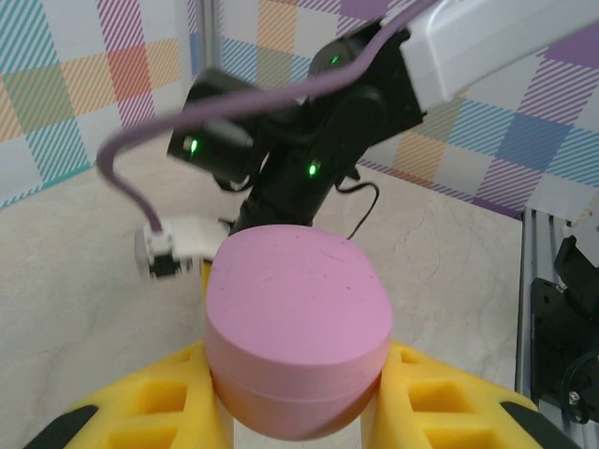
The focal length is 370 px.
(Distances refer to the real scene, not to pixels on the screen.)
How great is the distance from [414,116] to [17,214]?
56.6cm

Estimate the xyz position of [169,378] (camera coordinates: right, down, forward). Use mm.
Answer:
(-24, 29, 70)

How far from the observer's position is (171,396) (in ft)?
0.228

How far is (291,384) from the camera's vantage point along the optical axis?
6.3 centimetres

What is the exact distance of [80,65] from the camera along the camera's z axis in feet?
1.964

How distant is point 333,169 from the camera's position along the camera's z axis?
0.853 ft

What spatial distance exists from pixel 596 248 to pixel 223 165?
363 millimetres

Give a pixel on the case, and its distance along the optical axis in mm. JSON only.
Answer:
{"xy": [298, 323], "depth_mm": 67}

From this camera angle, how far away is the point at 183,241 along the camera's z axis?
28.4 centimetres

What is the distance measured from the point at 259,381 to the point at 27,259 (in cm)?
52.3

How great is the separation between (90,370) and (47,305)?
0.358ft

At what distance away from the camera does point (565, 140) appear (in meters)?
0.615

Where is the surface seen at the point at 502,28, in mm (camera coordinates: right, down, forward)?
(120, -114, 210)

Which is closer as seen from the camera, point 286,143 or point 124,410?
point 124,410

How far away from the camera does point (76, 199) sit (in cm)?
57.0

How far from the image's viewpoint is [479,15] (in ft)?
0.676

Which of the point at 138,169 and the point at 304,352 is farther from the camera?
the point at 138,169

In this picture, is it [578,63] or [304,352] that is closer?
[304,352]
